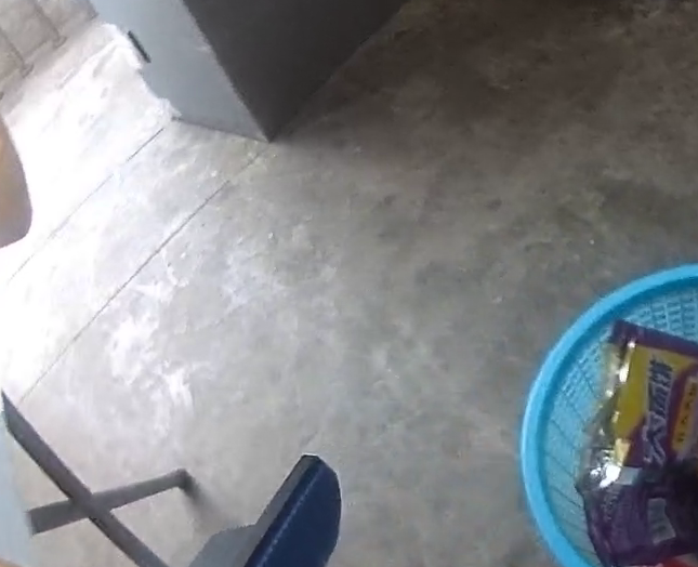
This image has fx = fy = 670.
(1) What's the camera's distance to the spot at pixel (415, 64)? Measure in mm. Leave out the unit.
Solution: 1061
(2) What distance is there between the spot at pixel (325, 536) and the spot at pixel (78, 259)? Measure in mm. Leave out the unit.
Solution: 1181
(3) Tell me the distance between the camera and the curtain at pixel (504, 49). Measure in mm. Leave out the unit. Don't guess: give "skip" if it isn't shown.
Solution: skip
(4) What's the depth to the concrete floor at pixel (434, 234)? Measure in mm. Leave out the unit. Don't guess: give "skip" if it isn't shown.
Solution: 824
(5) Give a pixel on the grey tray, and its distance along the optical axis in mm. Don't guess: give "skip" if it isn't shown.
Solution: skip
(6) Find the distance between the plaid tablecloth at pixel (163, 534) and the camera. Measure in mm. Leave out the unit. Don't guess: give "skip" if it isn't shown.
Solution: skip
